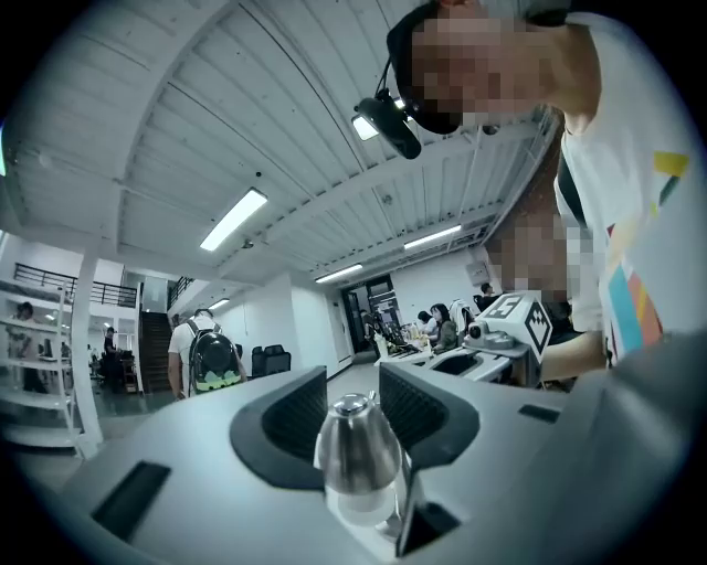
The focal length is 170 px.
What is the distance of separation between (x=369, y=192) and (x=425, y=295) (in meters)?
3.56

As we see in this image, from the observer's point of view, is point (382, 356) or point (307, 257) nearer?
point (382, 356)

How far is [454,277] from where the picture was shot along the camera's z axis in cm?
467.3

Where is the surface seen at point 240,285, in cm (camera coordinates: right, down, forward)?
(-280.4, 7.0, 359.4)

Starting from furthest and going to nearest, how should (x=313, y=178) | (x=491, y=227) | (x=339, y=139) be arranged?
1. (x=491, y=227)
2. (x=313, y=178)
3. (x=339, y=139)

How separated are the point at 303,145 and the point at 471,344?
6.931 feet

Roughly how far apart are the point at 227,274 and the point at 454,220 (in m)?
5.30

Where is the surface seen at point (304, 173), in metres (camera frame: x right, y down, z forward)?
(-0.626, -1.335, 1.786)

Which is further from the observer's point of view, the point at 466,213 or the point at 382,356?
the point at 466,213

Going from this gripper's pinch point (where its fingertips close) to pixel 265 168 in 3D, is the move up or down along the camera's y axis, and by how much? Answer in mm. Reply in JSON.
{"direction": "up", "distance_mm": 1347}

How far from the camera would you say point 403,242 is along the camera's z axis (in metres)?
3.78

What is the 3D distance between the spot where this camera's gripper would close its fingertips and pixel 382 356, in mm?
2280

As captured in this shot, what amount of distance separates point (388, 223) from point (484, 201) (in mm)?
2434

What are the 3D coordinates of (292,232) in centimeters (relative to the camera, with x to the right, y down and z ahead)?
(-110.0, -87.5, 273.3)

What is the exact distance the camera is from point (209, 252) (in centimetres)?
246.7

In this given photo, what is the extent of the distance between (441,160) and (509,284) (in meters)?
4.19

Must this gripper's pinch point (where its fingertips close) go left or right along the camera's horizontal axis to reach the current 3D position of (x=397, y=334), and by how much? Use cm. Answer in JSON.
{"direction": "right", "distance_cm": 54.1}

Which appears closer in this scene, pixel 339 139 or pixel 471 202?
pixel 339 139

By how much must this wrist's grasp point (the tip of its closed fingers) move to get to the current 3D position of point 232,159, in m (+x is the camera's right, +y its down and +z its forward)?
(-1.298, -1.349, 1.165)

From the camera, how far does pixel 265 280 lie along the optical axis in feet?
13.31

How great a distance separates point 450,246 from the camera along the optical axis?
4638 millimetres

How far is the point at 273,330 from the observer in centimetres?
371.7

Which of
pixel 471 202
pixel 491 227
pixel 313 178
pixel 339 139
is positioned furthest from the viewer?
pixel 491 227

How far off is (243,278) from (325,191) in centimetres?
298.1

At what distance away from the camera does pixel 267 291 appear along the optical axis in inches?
156.38

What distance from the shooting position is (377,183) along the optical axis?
1.94 meters

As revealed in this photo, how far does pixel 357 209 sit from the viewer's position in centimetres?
264.1
